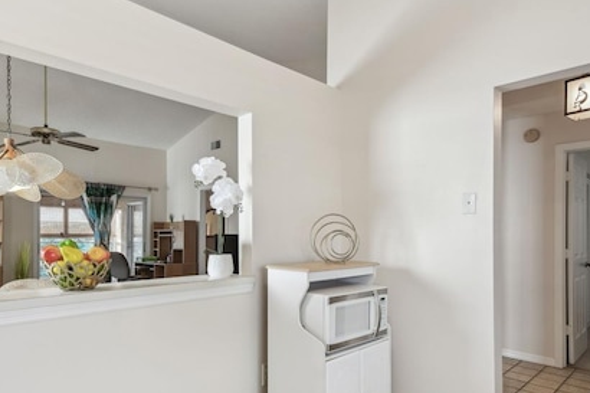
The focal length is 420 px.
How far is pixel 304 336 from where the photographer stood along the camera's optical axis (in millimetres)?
2099

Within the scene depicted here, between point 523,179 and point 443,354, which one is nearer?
point 443,354

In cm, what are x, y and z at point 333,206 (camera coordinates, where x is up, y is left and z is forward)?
(-8, -26, 293)

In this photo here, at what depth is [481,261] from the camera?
230cm

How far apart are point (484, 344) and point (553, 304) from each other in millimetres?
2144

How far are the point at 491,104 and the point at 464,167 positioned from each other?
36 centimetres

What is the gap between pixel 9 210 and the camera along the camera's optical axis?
5.80 meters

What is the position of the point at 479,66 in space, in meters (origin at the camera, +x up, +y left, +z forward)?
(0.71, -1.02, 2.43)

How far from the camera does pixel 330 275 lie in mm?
2257

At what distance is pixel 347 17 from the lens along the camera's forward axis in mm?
3090

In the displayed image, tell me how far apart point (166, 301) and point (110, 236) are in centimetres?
548

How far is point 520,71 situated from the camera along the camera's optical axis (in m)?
2.28

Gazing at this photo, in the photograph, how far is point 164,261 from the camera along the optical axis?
23.3ft

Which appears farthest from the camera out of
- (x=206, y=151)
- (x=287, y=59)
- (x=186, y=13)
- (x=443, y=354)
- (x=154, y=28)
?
(x=206, y=151)

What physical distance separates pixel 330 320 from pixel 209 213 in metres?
4.75

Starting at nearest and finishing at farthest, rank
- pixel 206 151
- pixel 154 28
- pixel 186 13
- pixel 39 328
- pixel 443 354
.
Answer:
pixel 39 328
pixel 154 28
pixel 443 354
pixel 186 13
pixel 206 151

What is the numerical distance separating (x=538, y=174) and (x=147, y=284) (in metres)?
3.78

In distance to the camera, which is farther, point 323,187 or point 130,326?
point 323,187

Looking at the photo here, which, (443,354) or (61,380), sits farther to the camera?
(443,354)

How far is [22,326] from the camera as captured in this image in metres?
1.53

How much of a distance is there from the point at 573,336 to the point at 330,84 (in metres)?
3.36

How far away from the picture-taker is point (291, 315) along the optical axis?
2.18 meters

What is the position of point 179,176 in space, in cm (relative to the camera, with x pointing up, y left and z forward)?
(33, 208, 751)
